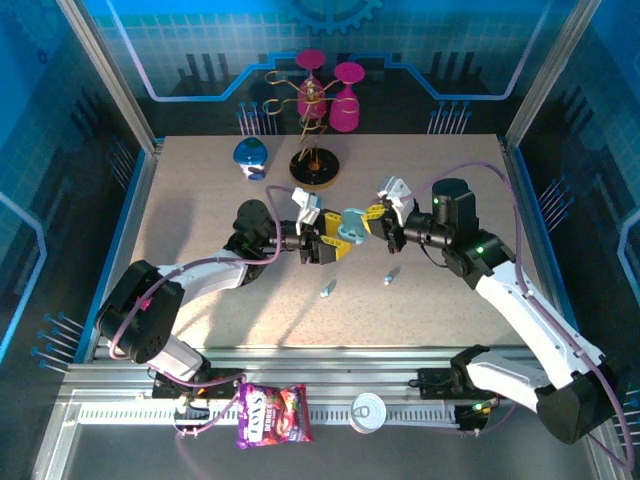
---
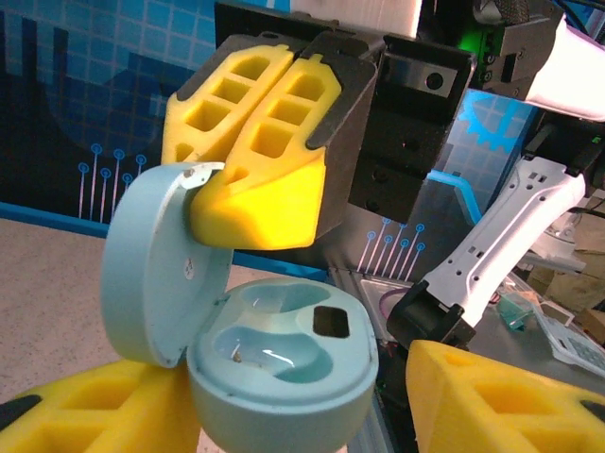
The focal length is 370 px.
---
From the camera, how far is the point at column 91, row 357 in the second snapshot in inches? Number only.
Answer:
15.5
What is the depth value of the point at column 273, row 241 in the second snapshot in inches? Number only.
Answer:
4.1
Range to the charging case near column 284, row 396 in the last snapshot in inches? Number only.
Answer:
2.4
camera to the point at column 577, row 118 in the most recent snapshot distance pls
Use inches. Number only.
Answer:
15.2
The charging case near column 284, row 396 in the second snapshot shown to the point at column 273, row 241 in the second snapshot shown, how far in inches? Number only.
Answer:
1.9
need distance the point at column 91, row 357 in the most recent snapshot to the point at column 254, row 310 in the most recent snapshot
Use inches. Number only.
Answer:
15.5
